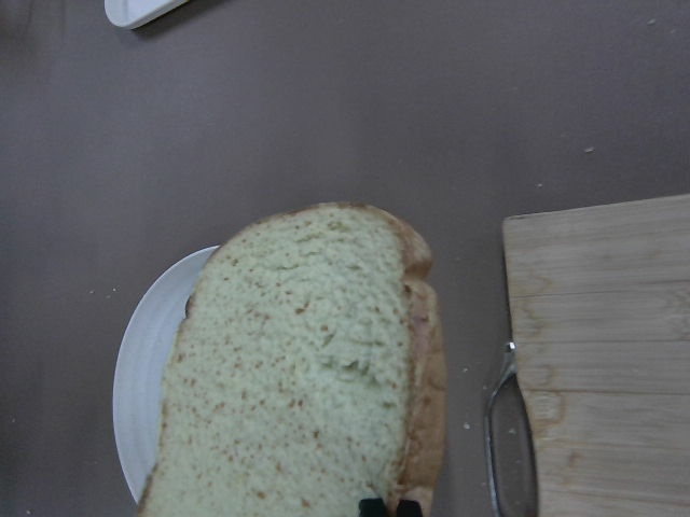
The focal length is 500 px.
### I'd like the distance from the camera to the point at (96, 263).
approximately 43 centimeters

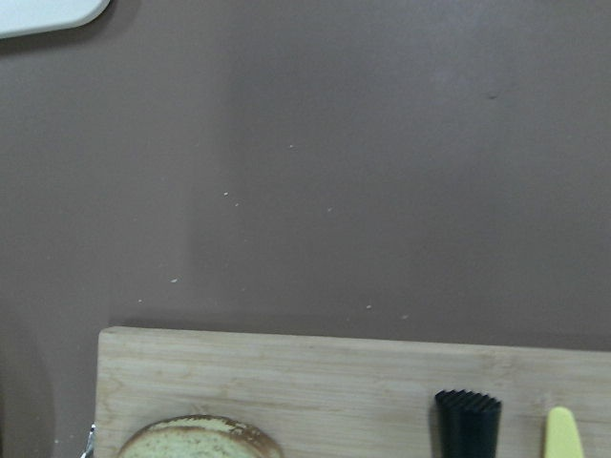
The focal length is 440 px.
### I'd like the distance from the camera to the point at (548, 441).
approximately 23 centimeters

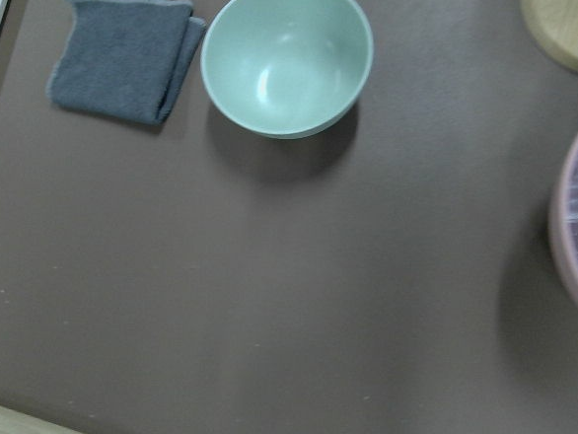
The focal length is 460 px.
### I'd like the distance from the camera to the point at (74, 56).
approximately 45 centimeters

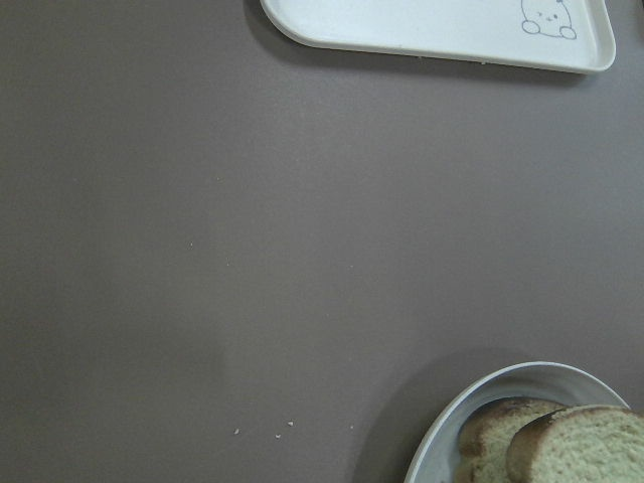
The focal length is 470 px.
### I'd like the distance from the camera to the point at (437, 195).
approximately 31 centimeters

